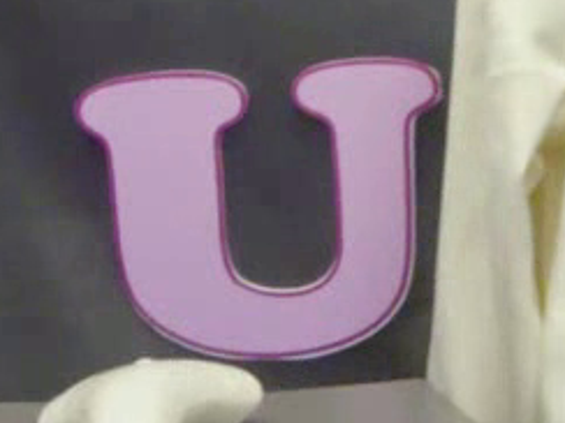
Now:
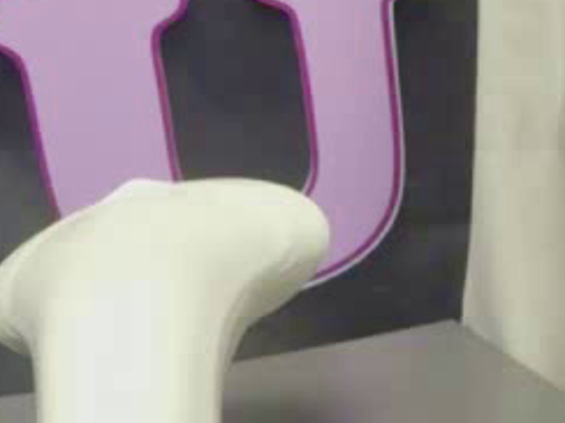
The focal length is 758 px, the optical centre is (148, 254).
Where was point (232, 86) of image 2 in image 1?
[276, 183]
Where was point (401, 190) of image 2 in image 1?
[410, 275]
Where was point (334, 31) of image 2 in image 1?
[364, 142]
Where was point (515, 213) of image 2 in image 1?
[457, 294]
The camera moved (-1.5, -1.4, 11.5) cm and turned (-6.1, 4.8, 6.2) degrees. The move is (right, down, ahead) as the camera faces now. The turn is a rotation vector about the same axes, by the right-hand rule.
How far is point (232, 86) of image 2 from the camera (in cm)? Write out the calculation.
Same point in image 1: (276, 183)
Lens distortion: too large to triangulate
Depth ≈ 52.5 cm
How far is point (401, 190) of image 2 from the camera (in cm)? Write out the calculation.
Same point in image 1: (410, 275)
Lens distortion: too large to triangulate
Depth ≈ 53.9 cm
